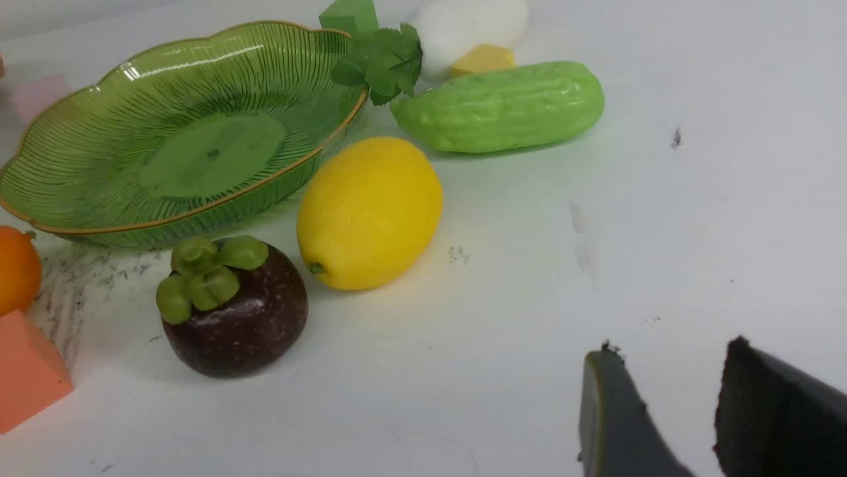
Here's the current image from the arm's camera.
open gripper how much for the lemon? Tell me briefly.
About 8 cm.
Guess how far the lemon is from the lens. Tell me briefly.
27 cm, roughly.
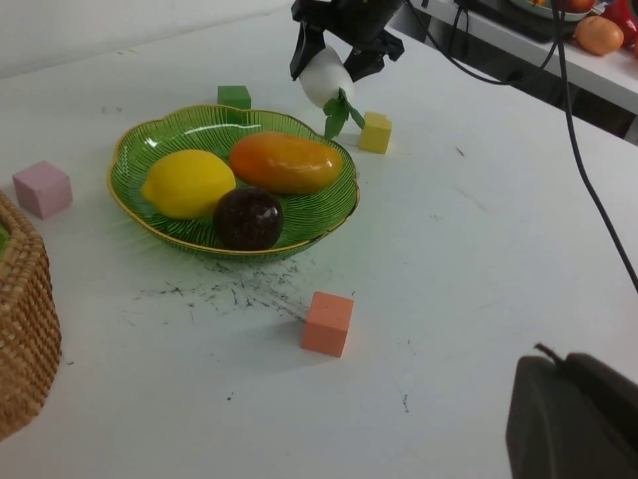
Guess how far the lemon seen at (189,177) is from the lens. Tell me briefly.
54 cm, roughly.
